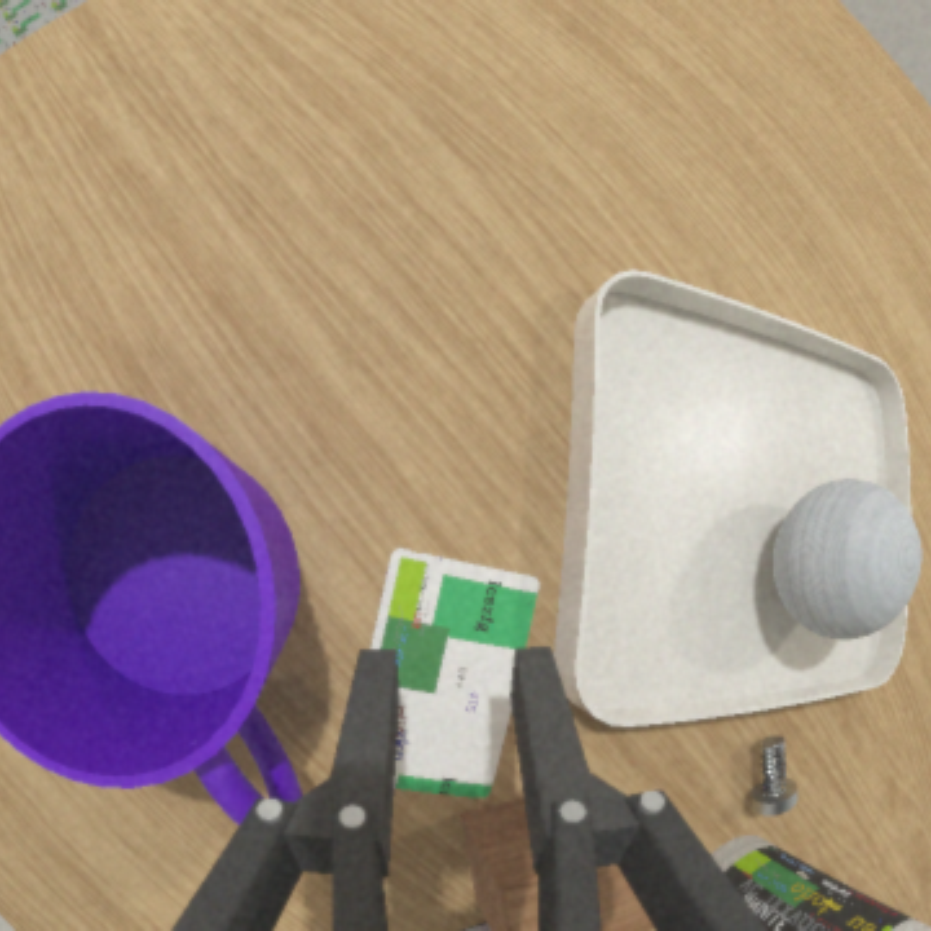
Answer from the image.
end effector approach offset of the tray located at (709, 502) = 8.5 centimeters.
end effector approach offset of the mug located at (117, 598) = 3.1 centimeters.
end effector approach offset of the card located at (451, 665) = 4.0 centimeters.
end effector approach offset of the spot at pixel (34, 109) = 13.6 centimeters.
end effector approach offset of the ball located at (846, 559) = 3.1 centimeters.
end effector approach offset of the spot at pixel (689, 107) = 21.3 centimeters.
